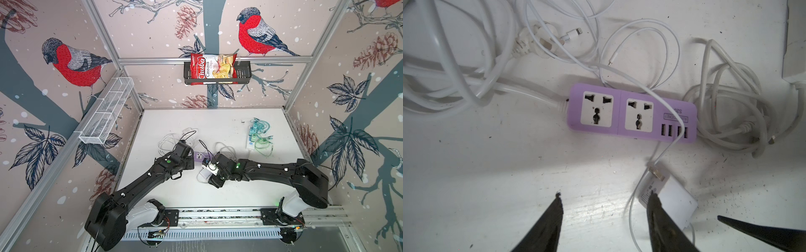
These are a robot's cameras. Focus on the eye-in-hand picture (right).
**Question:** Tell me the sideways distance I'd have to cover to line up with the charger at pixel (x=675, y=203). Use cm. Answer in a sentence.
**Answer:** The lateral move that lines the hand up with the charger at pixel (x=675, y=203) is 8.7 cm to the right.

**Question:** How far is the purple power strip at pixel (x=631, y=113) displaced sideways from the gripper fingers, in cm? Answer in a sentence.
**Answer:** Taken left-right from the claw, the purple power strip at pixel (x=631, y=113) is located 3.4 cm to the right.

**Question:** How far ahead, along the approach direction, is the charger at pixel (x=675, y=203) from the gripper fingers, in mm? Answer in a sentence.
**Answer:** Only counting the approach direction, the charger at pixel (x=675, y=203) is forward of the fingertip plane by 48 mm.

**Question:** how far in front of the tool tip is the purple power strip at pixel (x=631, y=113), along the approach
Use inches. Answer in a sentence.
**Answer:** Only counting the approach direction, the purple power strip at pixel (x=631, y=113) is forward of the fingertip plane by 3.5 in.

